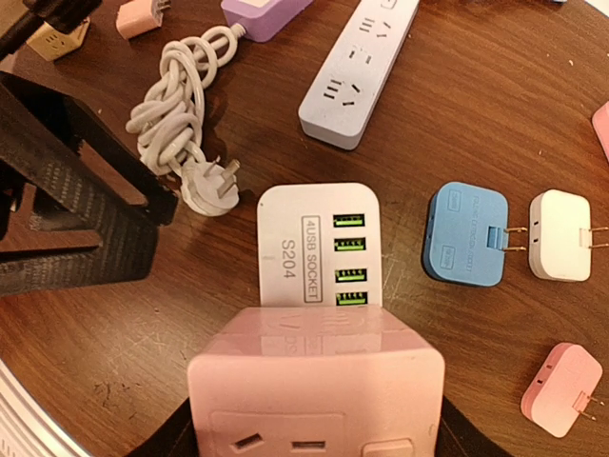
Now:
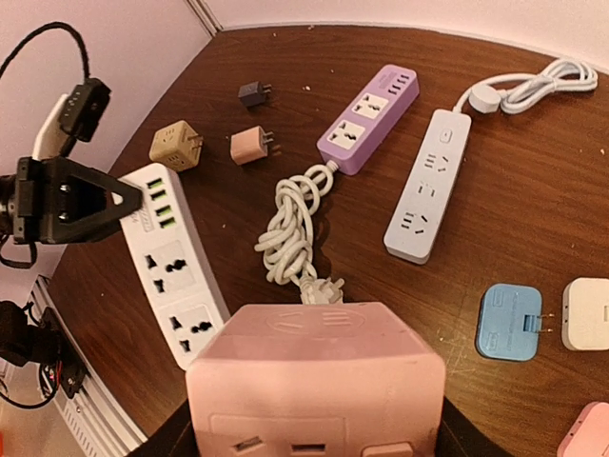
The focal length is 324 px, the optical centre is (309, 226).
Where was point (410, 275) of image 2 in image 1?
[333, 164]
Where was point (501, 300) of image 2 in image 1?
[459, 204]
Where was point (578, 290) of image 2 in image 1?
[550, 205]
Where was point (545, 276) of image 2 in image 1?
[509, 182]
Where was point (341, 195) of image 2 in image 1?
[246, 65]
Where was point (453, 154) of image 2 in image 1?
[397, 21]
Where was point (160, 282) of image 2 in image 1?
out of view
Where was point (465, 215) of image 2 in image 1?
[408, 96]
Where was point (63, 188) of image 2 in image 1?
out of view
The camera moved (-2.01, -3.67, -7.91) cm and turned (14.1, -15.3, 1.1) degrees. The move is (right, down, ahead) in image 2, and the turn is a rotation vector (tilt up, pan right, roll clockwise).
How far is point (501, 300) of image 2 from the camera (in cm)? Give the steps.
Match in image 1: (459, 204)
Lens distortion: too large to triangulate
Estimated depth ≈ 24.0 cm
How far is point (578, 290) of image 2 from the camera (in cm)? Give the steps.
Match in image 1: (550, 205)
Lens distortion: too large to triangulate
Estimated depth ≈ 21.4 cm
